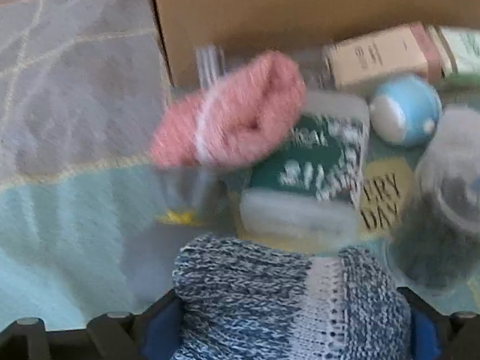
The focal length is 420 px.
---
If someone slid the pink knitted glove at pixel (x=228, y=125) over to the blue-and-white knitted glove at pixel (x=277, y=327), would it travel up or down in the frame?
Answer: down
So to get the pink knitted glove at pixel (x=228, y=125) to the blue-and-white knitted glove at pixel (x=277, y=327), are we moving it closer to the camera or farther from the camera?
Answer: closer
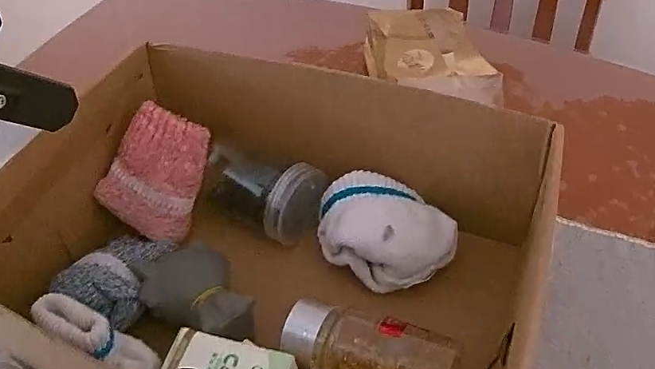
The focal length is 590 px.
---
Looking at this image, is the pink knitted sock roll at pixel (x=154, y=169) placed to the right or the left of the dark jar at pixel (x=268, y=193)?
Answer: left
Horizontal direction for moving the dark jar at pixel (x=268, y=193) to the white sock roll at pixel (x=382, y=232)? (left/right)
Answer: right
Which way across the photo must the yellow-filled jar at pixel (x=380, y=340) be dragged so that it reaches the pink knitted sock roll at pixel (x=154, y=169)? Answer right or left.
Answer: left
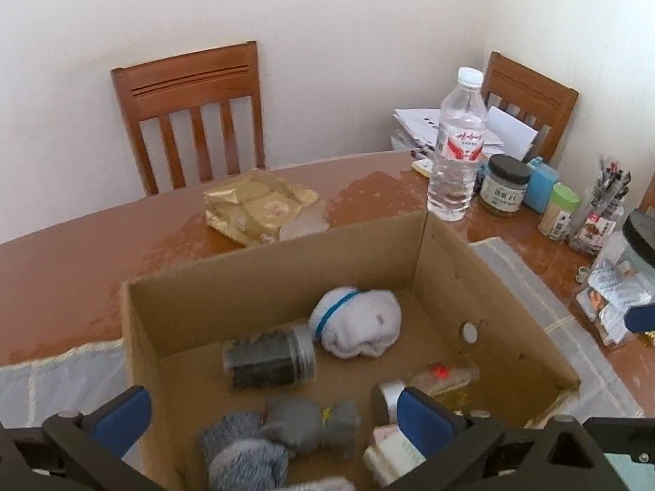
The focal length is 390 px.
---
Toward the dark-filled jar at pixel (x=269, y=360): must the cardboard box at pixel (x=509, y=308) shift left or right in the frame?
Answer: left
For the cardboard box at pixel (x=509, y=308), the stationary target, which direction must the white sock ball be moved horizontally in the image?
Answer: right
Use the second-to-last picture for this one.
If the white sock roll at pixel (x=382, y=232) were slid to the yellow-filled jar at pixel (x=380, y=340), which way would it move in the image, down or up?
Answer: down
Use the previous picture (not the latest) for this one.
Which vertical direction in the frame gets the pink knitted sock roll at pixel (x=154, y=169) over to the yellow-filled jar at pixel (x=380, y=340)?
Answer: down
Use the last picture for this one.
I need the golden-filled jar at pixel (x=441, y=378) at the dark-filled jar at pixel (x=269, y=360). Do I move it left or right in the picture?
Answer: left
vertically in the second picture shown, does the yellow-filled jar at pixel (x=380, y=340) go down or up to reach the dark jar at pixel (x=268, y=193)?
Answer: up
